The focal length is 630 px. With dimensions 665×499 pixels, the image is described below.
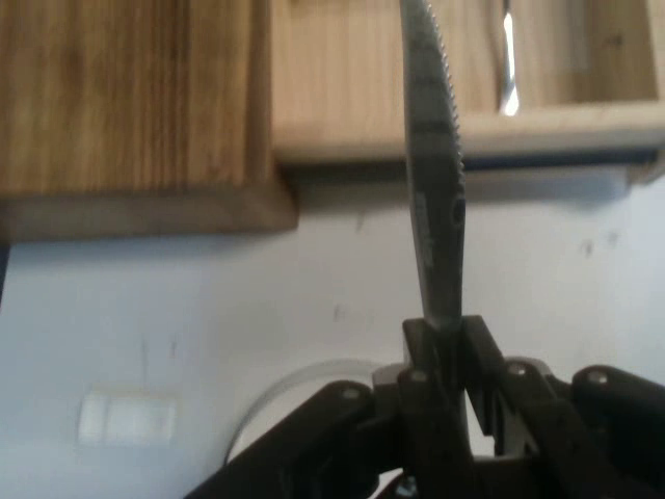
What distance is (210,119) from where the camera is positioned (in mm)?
379

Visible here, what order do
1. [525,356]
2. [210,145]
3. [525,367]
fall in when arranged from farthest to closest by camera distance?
[525,356], [210,145], [525,367]

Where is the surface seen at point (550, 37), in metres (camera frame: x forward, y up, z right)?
(0.502, 0.167, 0.171)

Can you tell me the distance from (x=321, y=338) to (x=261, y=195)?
0.143 m

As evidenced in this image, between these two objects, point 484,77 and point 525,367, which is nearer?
point 525,367

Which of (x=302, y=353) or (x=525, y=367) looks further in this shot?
(x=302, y=353)

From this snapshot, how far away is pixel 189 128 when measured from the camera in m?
0.379

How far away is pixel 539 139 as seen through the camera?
401mm

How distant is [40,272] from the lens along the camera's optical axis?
51.3cm

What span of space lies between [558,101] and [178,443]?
39.5cm

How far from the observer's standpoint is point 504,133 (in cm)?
39.2

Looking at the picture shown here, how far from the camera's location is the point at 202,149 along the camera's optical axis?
376mm

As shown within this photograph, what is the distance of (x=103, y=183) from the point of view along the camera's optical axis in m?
0.377

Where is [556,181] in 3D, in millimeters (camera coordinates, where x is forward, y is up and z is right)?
(498, 53, 176)

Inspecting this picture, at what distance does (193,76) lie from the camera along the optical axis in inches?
15.14

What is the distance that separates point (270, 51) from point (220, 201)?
10.3 cm

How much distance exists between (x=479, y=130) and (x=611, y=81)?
14.7cm

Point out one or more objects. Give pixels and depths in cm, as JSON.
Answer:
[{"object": "open drawer", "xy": [476, 88], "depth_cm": 49.8}, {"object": "serrated knife", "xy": [435, 199], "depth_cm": 15.7}]
